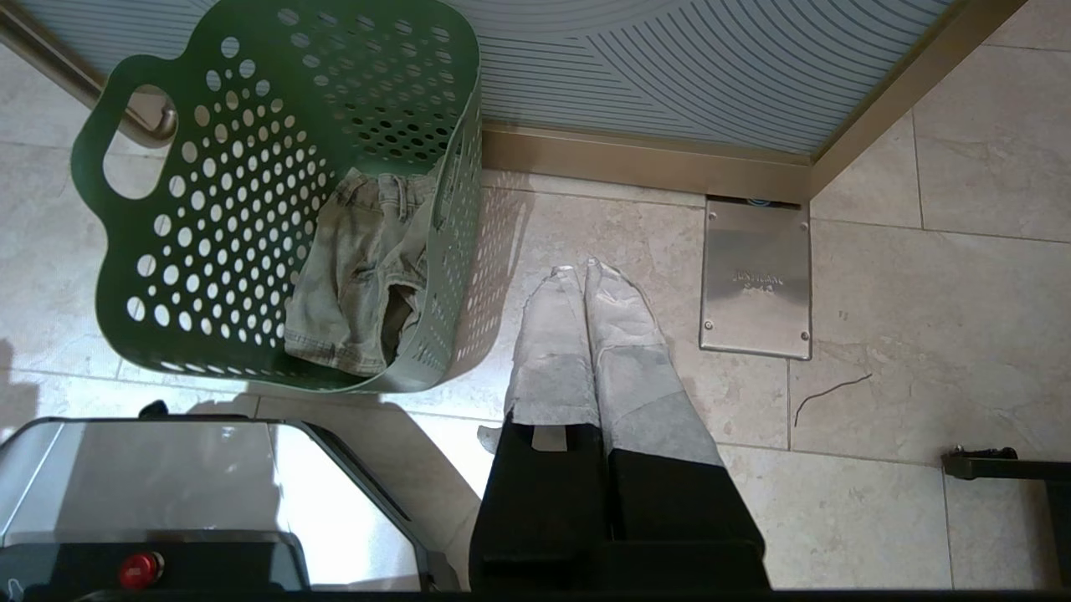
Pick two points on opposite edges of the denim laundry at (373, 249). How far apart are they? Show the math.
True span: about 26.5 cm
Edges: (335, 367), (398, 176)
Apparent span = sqrt((398 - 335)^2 + (367 - 176)^2) = 201 px
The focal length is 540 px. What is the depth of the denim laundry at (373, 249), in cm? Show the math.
Distance = focal length * true span / apparent span = 540 * 26.5 / 201 = 71.2 cm
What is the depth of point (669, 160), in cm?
72.5
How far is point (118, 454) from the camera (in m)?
0.471
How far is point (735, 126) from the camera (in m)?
0.640
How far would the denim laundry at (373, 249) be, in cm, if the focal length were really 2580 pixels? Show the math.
Distance = focal length * true span / apparent span = 2580 * 26.5 / 201 = 340.1 cm
